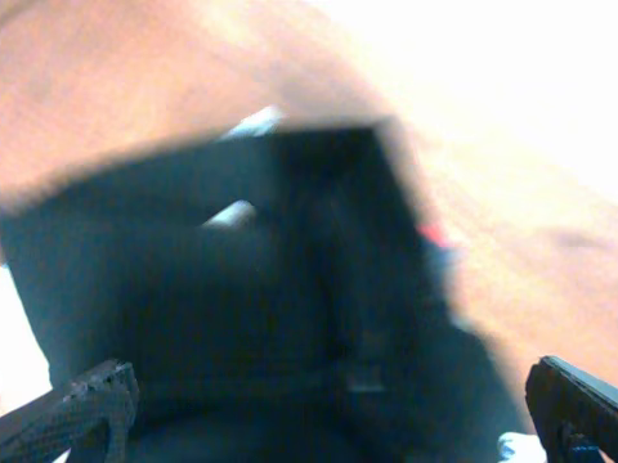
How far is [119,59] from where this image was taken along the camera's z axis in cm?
36.6

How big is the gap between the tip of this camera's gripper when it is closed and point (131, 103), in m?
0.332

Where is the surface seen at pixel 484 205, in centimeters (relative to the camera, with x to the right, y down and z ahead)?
(17.1, -2.6, 39.7)

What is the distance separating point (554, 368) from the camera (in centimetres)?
8.3

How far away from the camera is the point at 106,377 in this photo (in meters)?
0.087

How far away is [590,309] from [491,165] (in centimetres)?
16.8

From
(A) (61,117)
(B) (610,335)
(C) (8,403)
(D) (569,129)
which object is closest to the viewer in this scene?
(C) (8,403)

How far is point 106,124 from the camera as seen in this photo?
345mm

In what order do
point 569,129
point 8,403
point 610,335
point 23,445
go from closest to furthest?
1. point 23,445
2. point 8,403
3. point 610,335
4. point 569,129

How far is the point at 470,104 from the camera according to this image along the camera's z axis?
436 mm

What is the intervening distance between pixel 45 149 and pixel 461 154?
0.363 meters

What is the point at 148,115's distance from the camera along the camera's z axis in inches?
13.98

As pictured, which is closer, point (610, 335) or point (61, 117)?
point (61, 117)

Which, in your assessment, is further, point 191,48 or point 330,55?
point 330,55

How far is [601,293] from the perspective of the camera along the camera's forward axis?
0.390 m

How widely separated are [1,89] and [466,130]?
411 mm

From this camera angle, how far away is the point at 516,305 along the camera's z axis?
0.366m

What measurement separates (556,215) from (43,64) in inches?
19.20

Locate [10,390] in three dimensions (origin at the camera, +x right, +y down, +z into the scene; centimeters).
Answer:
(-18.7, 10.0, 27.2)

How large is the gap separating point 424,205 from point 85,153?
0.286m

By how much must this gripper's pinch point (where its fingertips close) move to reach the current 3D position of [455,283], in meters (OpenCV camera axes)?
(0.124, 0.012, 0.266)

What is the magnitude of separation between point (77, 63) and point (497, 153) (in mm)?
397

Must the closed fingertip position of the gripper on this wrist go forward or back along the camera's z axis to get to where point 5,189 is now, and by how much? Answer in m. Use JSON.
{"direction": "forward", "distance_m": 0.217}

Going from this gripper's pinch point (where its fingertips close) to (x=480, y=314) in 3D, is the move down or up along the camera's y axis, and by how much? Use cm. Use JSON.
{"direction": "down", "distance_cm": 3.9}

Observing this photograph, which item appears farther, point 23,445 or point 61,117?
point 61,117

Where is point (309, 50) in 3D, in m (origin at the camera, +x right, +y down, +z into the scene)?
(0.001, -0.179, 0.415)

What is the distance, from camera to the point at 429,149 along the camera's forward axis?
404mm
